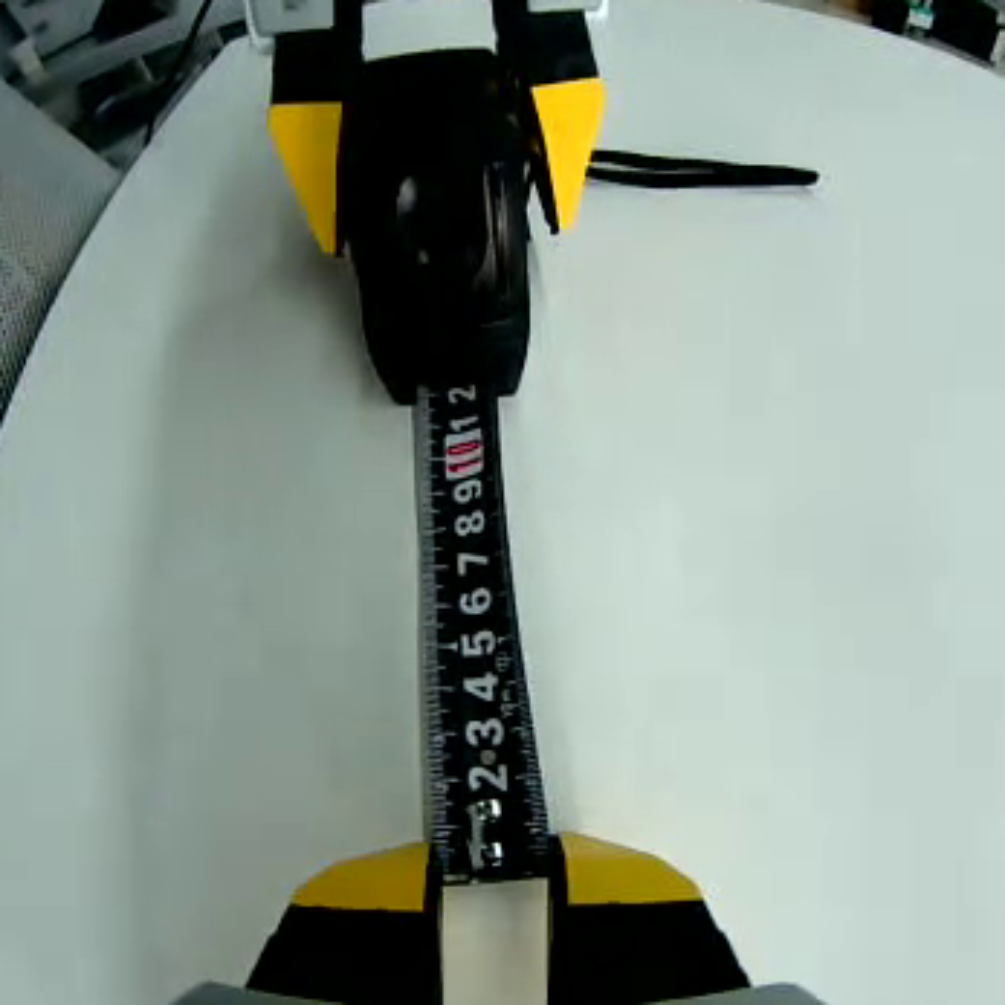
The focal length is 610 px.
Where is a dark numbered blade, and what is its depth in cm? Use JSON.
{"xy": [488, 826], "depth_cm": 11.5}
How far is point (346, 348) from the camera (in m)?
0.18
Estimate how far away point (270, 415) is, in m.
0.17
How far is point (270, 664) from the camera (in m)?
0.14
